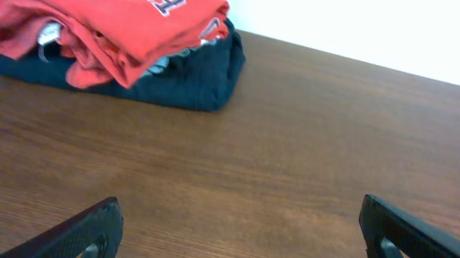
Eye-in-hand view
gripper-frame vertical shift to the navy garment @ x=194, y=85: Down by 2.1 centimetres.
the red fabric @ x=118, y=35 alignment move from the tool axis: Left by 11.5 centimetres, up by 4.6 centimetres.
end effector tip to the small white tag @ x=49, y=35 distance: 26.3 centimetres.
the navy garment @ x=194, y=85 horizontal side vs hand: Left.
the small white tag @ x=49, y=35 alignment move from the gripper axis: Left by 18.8 centimetres, up by 4.4 centimetres.
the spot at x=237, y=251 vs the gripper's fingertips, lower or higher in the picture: Lower.
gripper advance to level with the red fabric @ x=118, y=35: 16.6 centimetres.
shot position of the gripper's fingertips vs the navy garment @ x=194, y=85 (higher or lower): Lower.
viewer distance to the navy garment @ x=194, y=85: 30.8 centimetres.
